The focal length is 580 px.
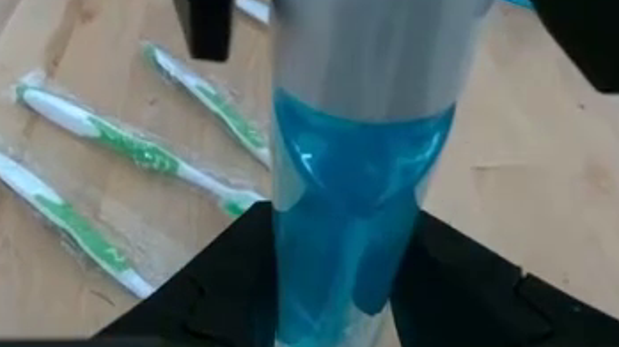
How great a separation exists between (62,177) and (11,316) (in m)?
0.075

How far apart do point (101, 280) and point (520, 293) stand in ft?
0.666

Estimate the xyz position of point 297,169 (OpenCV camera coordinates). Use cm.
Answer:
(-0.1, -0.1, 6.4)

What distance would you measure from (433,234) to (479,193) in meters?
0.211

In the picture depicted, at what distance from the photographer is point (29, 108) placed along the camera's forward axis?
1.014ft

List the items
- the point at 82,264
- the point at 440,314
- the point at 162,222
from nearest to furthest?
1. the point at 440,314
2. the point at 82,264
3. the point at 162,222

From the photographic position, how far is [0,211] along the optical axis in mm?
258

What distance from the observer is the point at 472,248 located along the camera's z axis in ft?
0.280

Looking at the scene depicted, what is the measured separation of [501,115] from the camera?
33.7cm

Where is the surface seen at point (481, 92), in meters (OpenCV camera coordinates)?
(0.104, -0.049, 0.352)

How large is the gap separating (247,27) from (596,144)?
226mm

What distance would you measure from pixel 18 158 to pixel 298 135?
26.6 centimetres

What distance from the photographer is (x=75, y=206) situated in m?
0.263

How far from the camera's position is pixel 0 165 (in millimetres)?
270

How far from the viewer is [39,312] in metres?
0.225

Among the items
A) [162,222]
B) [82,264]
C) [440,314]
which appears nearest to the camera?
[440,314]

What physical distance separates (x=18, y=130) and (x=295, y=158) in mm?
281

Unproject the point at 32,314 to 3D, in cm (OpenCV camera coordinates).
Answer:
(-11.0, 5.6, 22.4)

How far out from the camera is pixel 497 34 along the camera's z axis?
15.85 inches

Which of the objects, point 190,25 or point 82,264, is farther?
point 82,264

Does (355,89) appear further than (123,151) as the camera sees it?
No

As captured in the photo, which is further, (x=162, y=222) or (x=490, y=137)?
(x=490, y=137)

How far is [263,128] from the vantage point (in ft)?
1.026
